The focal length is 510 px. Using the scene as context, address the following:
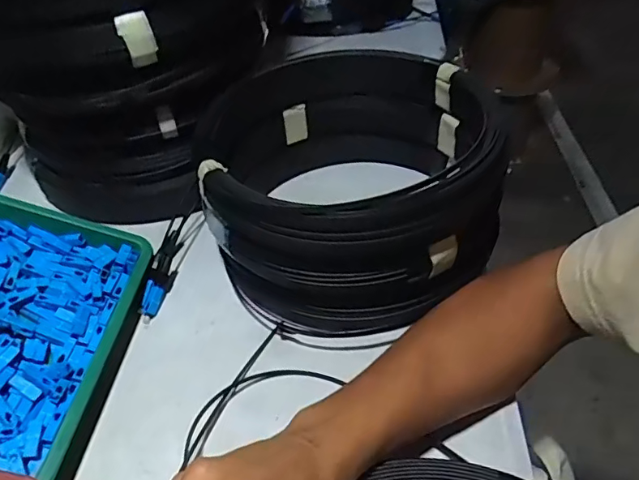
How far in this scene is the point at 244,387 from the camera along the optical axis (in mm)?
391

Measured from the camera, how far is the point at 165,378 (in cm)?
40.6

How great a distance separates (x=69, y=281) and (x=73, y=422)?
0.131 m

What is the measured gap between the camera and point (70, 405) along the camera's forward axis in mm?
369

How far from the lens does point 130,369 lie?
16.36 inches

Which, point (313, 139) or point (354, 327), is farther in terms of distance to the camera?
point (313, 139)

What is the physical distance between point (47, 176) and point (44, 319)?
0.648 ft

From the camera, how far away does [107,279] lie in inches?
17.81

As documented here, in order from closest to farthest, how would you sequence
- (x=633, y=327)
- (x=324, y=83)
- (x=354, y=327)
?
(x=633, y=327) < (x=354, y=327) < (x=324, y=83)

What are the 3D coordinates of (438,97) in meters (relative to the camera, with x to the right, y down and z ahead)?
(0.114, -0.137, 0.491)

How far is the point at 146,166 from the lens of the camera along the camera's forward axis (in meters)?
0.506

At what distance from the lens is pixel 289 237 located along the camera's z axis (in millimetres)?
357

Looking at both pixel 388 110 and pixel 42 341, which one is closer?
pixel 42 341

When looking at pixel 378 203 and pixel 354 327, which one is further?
pixel 354 327

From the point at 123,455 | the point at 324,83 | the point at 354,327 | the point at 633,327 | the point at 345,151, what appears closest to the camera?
the point at 633,327

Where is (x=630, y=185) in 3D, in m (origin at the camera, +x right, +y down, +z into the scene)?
(1.001, -0.176, 1.642)

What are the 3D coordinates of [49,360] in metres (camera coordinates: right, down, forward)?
(-0.214, 0.095, 0.403)

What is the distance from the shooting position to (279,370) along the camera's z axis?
0.398 metres

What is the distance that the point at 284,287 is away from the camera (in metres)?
0.403

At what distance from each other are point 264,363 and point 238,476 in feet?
0.603

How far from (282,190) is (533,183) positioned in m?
1.103

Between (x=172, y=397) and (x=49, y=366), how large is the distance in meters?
0.098

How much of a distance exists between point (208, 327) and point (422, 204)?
21.6 centimetres
